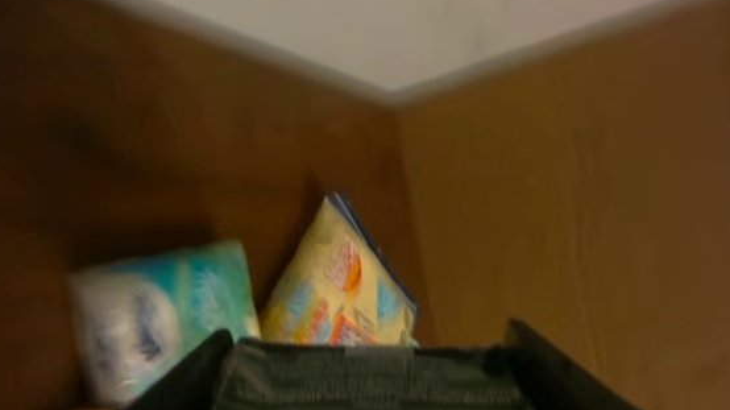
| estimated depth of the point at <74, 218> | 18.0 centimeters. |
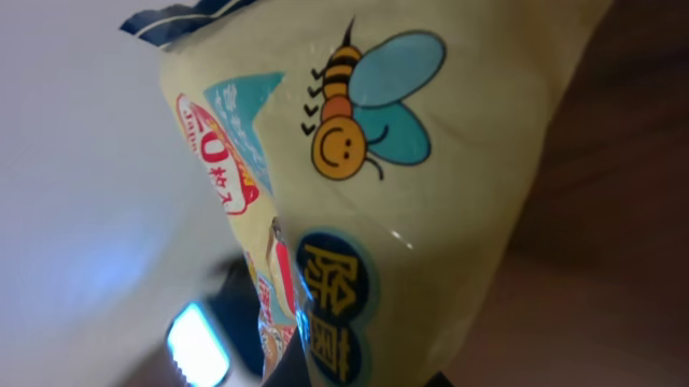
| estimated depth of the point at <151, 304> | 41.8 centimeters. |
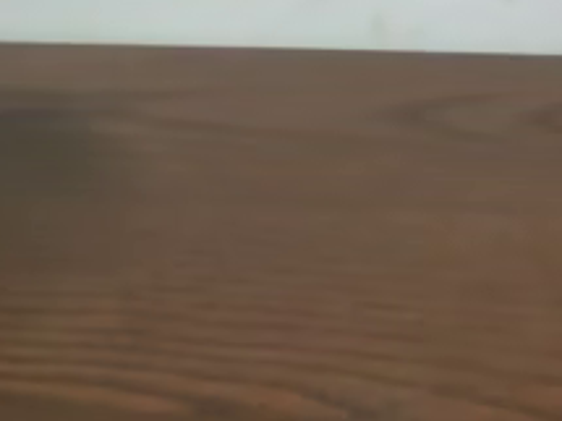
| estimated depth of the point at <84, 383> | 35.7 centimeters. |
